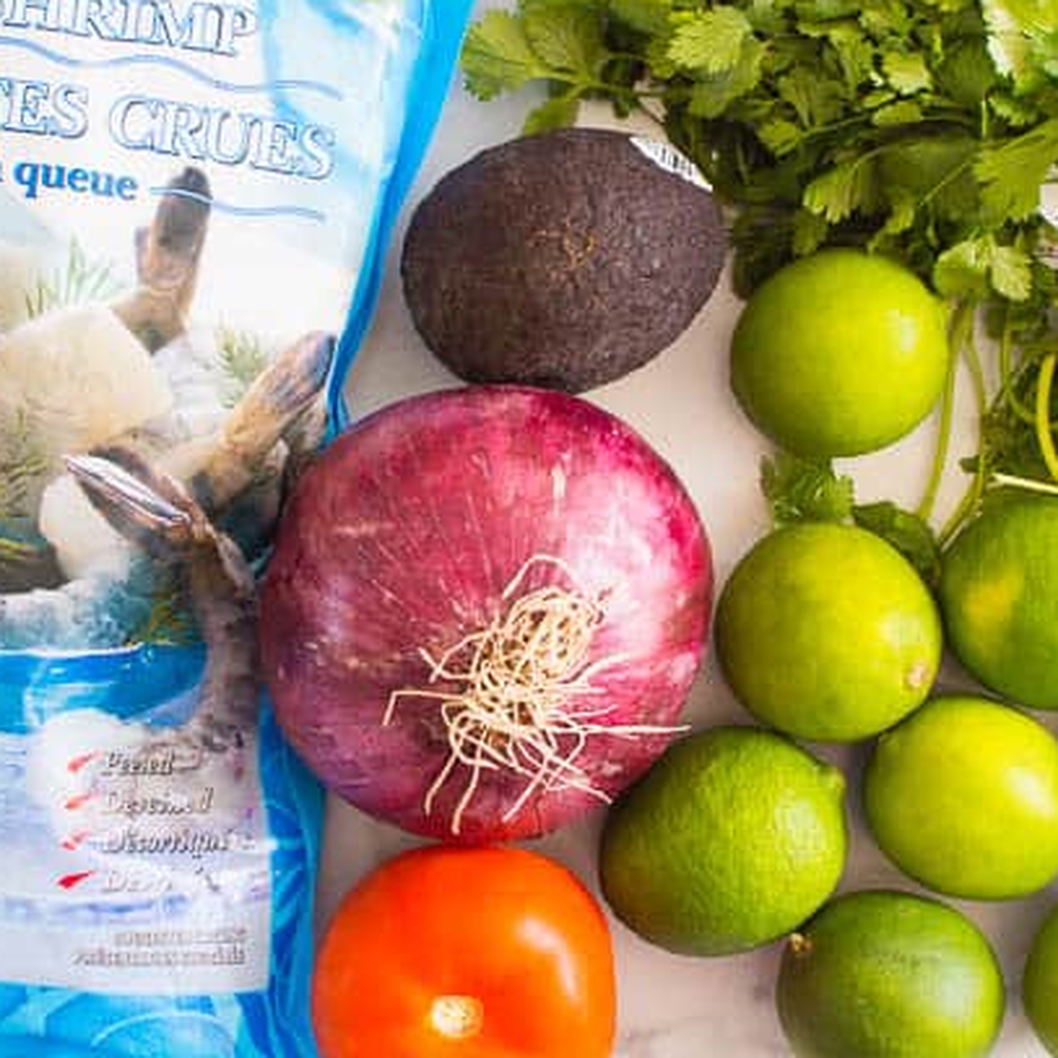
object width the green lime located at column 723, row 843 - 0.06m
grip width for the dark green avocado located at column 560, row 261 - 0.06m
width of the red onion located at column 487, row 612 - 0.11m
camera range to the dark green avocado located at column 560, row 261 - 0.54m
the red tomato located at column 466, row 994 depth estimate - 0.52m
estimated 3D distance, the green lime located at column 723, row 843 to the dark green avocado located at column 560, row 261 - 0.15m
